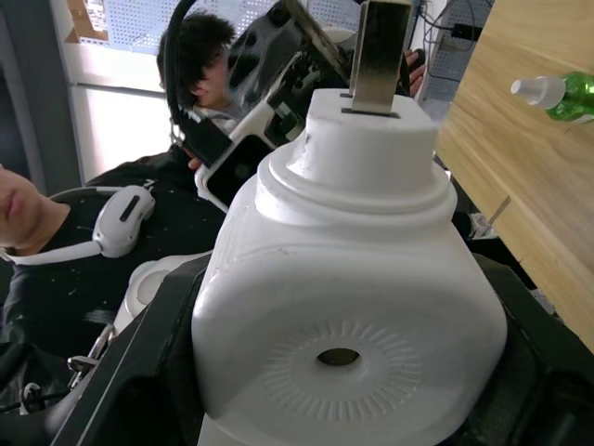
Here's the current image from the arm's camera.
Q1. Which one's further back, the spare bottle at <561, 93> or the spot at pixel <489, 99>?
A1. It's the spot at pixel <489, 99>.

Q2. Which one is closer to the lens, the spot at pixel <438, 392> or the spot at pixel <568, 268>, in this image?
A2. The spot at pixel <438, 392> is nearer the lens.

Q3. Camera-to-spot at pixel <247, 230> range?
A3. The spot at pixel <247, 230> sits about 0.065 m away.

Q4. What is the depth value of the spot at pixel <249, 420>?
A4. Around 0.074 m.

Q5. Given the spot at pixel <494, 372> and the spot at pixel <215, 201>, return the one farther from the camera.
A5. I'd go with the spot at pixel <215, 201>.

Q6. How far is it from the spot at pixel <247, 230> over to the spare bottle at <561, 93>?
A6. I'd say 0.398 m.

Q7. If you measured straight from the spot at pixel <438, 392> to the spot at pixel <215, 201> with a ruler, what would you get?
A7. My estimate is 0.153 m.

